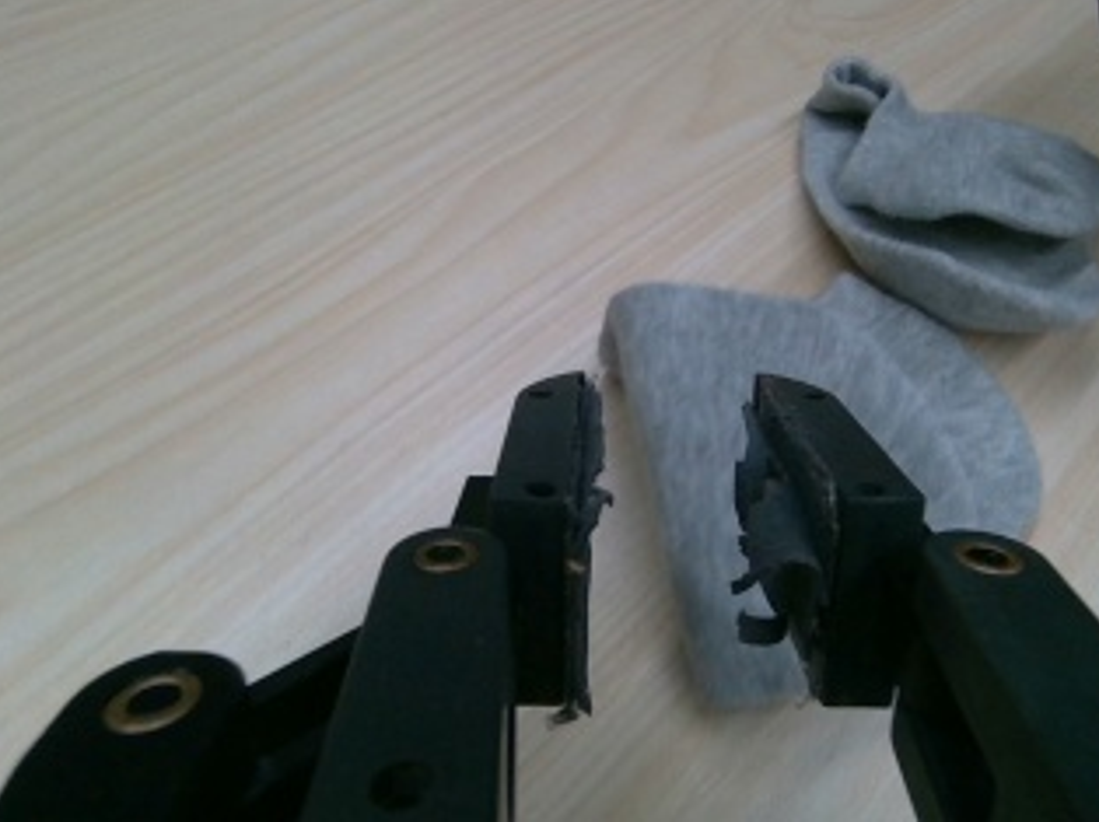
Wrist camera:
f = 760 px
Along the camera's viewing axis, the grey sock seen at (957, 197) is 18.3 centimetres out.
